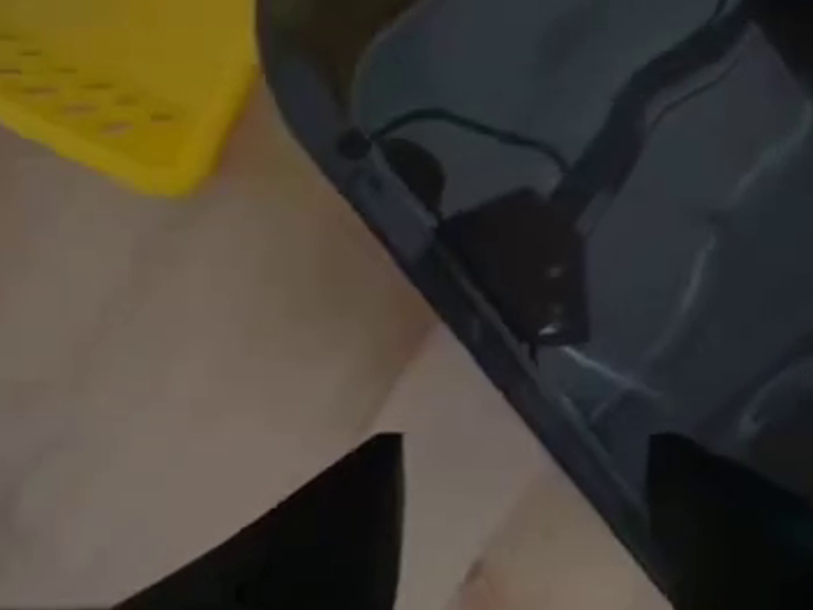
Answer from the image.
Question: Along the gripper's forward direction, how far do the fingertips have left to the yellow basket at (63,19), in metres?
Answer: 0.095

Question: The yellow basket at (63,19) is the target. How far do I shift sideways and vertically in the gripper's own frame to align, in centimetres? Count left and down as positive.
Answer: (+10.7, -6.7)

